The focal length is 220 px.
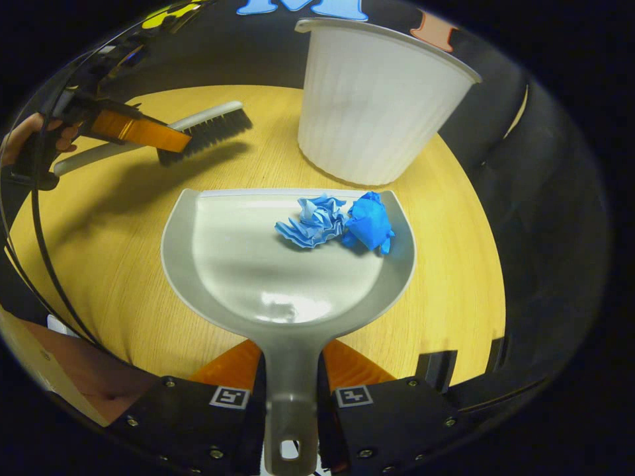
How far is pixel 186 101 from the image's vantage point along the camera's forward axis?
1.172ft

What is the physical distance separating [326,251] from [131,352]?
0.785ft

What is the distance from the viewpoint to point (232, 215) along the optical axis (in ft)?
0.607

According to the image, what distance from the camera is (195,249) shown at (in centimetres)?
16.1

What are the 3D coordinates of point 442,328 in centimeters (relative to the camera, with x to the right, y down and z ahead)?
(16.9, 13.1, 21.9)

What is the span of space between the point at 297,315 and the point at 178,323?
12.4cm

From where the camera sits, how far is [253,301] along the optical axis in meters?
0.149

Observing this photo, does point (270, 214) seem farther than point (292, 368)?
Yes

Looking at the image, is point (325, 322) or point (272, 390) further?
point (325, 322)

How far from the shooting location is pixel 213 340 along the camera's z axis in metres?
0.160

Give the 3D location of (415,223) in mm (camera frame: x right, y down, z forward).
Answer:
(144, -24, 285)

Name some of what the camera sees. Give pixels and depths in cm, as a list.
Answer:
- smooth grey dustpan (288, 265): 17.1 cm

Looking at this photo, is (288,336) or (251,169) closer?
(288,336)

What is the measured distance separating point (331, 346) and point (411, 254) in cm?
9.5

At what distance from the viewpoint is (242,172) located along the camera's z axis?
0.265 meters

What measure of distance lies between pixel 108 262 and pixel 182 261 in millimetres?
144

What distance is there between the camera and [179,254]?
0.142 metres

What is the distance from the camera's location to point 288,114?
369 mm
